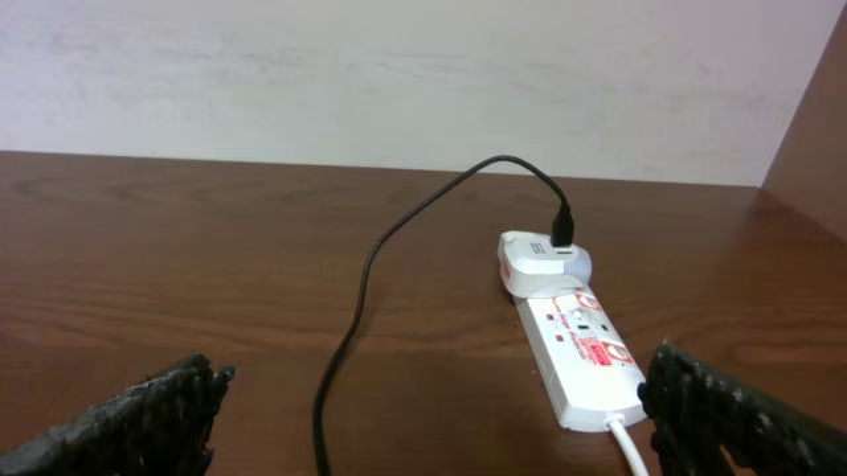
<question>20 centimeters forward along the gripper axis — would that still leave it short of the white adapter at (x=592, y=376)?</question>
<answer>Nope</answer>
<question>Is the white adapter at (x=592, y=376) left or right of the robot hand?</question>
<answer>right</answer>
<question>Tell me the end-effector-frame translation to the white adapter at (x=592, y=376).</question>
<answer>11.1 centimeters to the right, then 12.6 centimeters down, then 14.3 centimeters forward</answer>
